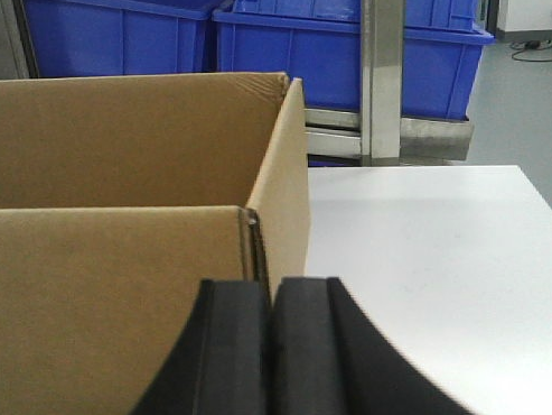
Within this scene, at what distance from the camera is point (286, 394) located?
0.08 meters

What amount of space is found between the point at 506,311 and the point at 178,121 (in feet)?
1.20

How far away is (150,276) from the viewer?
0.24 meters

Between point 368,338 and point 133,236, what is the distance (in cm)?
15.9

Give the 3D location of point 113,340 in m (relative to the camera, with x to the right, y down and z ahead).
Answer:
(-0.072, 0.059, 0.251)

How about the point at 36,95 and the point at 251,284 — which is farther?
the point at 36,95

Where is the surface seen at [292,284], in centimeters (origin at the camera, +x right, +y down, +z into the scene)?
(0.3, 1.4, 10.4)

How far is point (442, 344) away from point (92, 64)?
740mm

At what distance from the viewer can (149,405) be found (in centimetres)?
7.6

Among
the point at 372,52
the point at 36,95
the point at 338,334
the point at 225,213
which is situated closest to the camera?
the point at 338,334

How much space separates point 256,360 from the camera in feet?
0.28

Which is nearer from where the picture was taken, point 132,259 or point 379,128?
point 132,259

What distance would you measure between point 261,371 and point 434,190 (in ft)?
2.48

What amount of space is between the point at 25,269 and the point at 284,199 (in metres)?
0.14

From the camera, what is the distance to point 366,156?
3.002 ft

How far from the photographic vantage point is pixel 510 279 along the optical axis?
1.982ft

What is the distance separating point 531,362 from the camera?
0.50 m

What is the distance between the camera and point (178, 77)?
1.510 feet

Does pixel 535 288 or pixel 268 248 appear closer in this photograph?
pixel 268 248

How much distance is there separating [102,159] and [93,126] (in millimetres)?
31

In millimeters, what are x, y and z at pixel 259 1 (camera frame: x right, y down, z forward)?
(-27, -336, 886)

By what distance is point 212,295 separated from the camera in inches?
3.96

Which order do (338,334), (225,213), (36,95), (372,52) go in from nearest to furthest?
(338,334)
(225,213)
(36,95)
(372,52)
